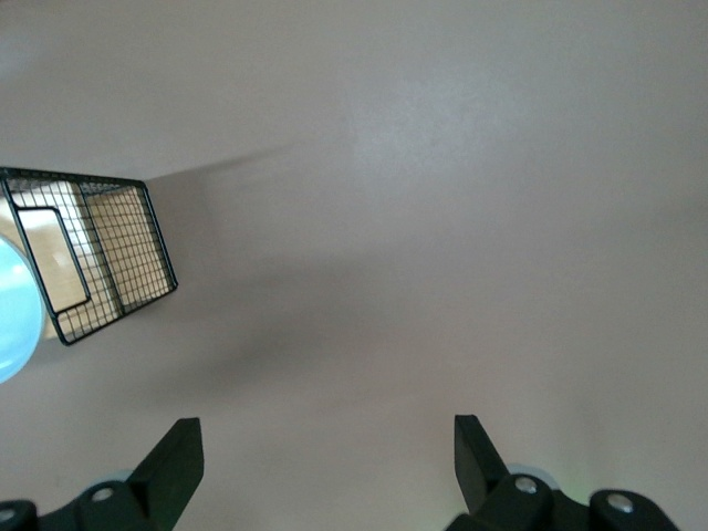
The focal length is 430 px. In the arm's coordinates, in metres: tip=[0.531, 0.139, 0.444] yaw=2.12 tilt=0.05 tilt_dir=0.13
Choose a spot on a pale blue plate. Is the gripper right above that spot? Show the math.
Pale blue plate: pixel (20, 299)
Where the gripper would land: (352, 258)
Gap right in the image ≈ -0.345 m
Gap up in the image ≈ -0.015 m
Image right, in the arm's axes = (cos(yaw), sin(yaw)) = (cos(2.12), sin(2.12)) = (-0.522, 0.853)
Image up, in the arm's axes = (-sin(yaw), cos(yaw)) = (-0.853, -0.522)
Move = gap right × image right + gap up × image up = -0.345 × (-0.522, 0.853) + (-0.015) × (-0.853, -0.522) = (0.193, -0.286) m
Goal = tip + move = (0.531, 0.139) + (0.193, -0.286) = (0.724, -0.147) m
Distance to move = √(0.193² + (-0.286)²) = 0.345 m
Lined up (within 0.02 m)? 0.345 ≥ 0.02, so no
